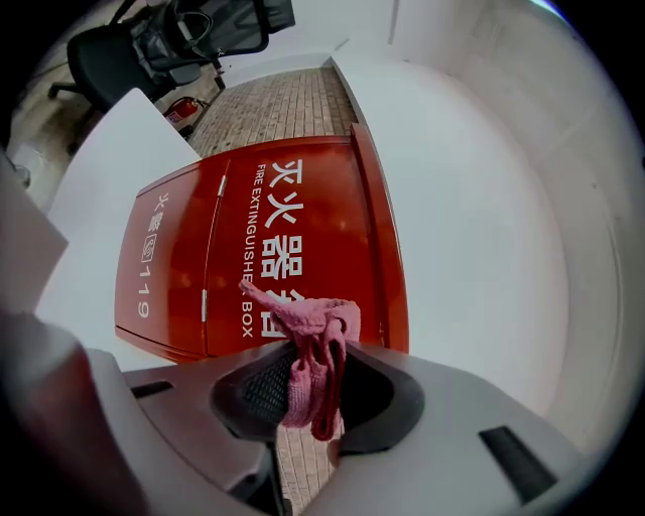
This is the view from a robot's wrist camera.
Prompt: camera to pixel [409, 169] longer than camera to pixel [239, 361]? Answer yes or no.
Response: Yes.

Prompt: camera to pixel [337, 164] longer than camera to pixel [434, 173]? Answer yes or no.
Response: No.

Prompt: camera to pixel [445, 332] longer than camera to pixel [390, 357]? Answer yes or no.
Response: Yes.

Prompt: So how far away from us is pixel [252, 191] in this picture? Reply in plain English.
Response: The distance between the lens and pixel [252, 191] is 177 millimeters.

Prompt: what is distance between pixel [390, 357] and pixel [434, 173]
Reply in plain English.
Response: The distance of pixel [390, 357] from pixel [434, 173] is about 567 millimeters.

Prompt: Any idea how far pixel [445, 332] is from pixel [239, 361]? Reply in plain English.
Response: The direct distance between pixel [445, 332] and pixel [239, 361] works out to 355 millimeters.

